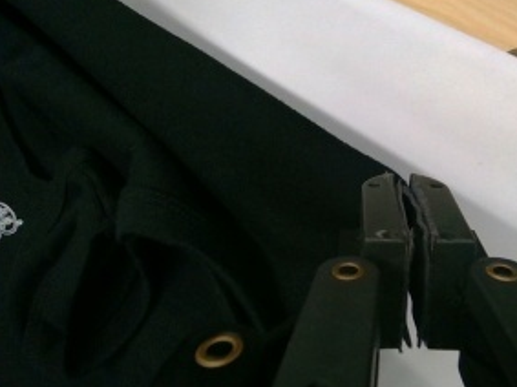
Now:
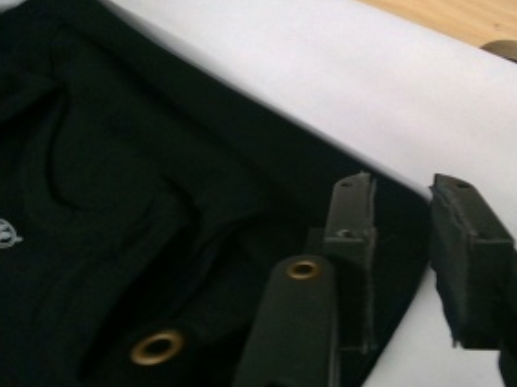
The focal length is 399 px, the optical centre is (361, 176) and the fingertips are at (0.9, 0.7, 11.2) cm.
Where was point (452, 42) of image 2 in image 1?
[481, 46]
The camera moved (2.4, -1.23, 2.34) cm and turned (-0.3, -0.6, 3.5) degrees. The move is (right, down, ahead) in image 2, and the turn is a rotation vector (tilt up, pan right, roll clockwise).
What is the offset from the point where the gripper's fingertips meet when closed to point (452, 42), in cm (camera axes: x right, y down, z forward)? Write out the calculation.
In image 1: (481, 46)
Lens distortion: small
With the camera's turn undone = (481, 46) rotated by (0.3, 0.6, -3.5) degrees = (478, 36)
Parallax in x = 478 − 452 = 26 px
Pixels from centre = 478 − 361 = 117 px
Depth = (focal length × move right − pixels from centre × move ahead) / parallax = (399 × 2.4 − 117 × 2.34) / 26 = (957.6 − 273.78) / 26 = 683.82 / 26 = 26.3 cm
Right of the camera = (x − centre x) × depth / focal length = (452 − 361) × 26.3 / 399 = 6.0 cm
Down from the camera = (y − centre y) × depth / focal length = (42 − 176) × 26.3 / 399 = -8.8 cm
From the fingertips = (right, down, depth) − fingertips = (6.0, -8.8, 26.3) − (0.9, 0.7, 11.2) = (5.1, -9.5, 15.1) cm
If I closed now, would that point be between the fingertips? no
